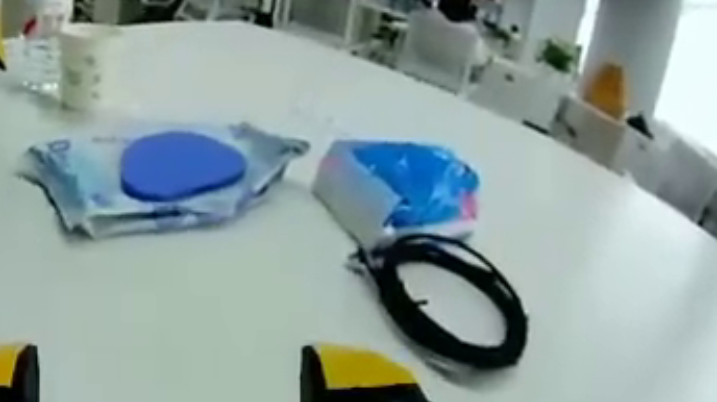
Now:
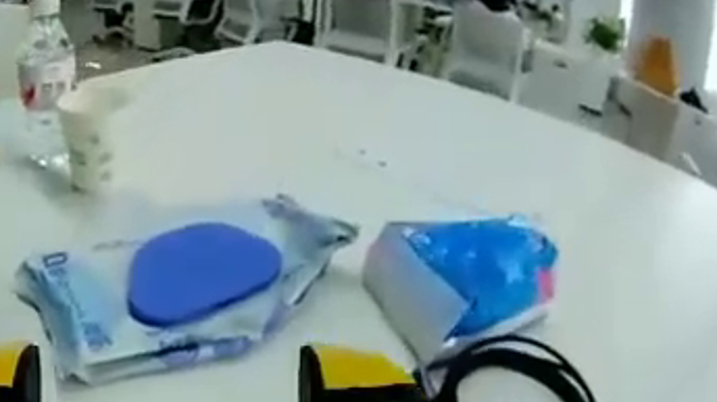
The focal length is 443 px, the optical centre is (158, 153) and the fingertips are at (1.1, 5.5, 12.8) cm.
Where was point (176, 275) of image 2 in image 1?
[161, 165]
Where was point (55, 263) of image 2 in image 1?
[59, 149]
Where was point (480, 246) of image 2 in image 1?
[410, 156]
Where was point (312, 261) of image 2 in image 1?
[271, 164]
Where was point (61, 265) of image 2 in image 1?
[64, 151]
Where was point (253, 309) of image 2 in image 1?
[225, 196]
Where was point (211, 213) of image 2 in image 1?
[189, 126]
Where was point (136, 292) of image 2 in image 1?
[128, 174]
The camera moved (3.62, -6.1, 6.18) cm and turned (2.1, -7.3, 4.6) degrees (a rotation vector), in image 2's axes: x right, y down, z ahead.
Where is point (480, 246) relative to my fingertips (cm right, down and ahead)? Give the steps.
In image 1: (410, 156)
Lens distortion: too large to triangulate
Depth by eye ≈ 22.1 cm
Right of the camera ≈ 20.4 cm
Down from the camera ≈ 5.9 cm
Offset = (right, down, depth) - fingertips = (20.4, 5.9, 22.1) - (1.1, 5.5, 12.8) = (19.3, 0.4, 9.3) cm
Between the fingers? no
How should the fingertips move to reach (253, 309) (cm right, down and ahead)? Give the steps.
In image 1: (225, 196)
Lens distortion: too large to triangulate
Depth by eye ≈ 26.3 cm
Right of the camera ≈ 6.0 cm
Down from the camera ≈ 9.9 cm
Offset = (right, down, depth) - fingertips = (6.0, 9.9, 26.3) - (1.1, 5.5, 12.8) = (4.9, 4.4, 13.5) cm
Between the fingers? no
